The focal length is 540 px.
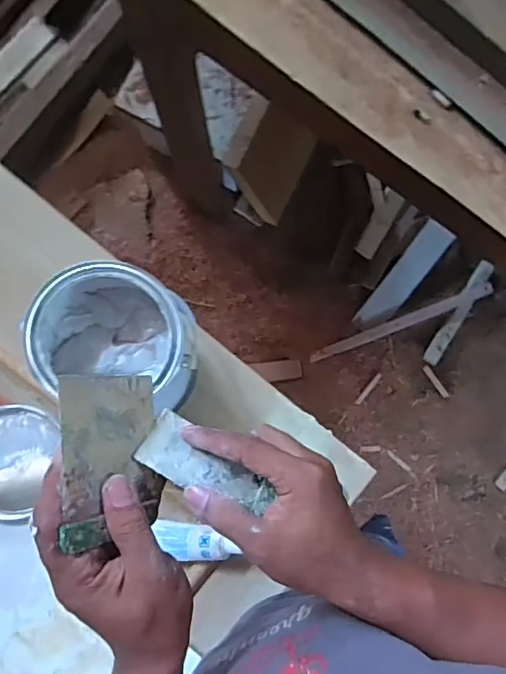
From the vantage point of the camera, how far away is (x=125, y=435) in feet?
1.176

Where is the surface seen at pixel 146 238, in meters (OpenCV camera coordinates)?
(-0.288, -0.255, 1.614)

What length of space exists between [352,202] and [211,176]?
0.394 meters

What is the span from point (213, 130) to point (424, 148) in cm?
76.9

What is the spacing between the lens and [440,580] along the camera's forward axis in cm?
36.9

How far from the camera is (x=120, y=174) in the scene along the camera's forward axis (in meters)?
1.589

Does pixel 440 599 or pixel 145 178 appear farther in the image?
pixel 145 178

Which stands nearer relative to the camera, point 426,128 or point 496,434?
point 426,128

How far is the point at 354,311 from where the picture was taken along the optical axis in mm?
1618

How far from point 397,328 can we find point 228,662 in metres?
1.233

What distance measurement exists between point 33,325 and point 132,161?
3.825ft

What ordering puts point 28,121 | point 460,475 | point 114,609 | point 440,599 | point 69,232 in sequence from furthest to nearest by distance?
1. point 28,121
2. point 460,475
3. point 69,232
4. point 440,599
5. point 114,609

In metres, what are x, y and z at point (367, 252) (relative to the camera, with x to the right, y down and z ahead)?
(0.327, -0.225, 1.553)

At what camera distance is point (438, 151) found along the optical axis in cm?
76.2

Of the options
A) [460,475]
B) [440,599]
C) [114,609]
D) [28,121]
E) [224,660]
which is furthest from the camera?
[28,121]

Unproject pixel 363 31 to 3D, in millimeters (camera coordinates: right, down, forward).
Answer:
(151, -392, 791)

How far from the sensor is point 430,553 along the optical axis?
54.99 inches

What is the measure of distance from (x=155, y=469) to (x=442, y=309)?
4.331ft

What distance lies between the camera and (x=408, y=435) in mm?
1496

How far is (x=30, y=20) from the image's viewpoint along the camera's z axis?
1.599m

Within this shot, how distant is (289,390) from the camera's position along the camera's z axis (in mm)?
1523

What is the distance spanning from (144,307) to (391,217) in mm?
1077

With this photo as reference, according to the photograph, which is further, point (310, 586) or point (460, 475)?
point (460, 475)
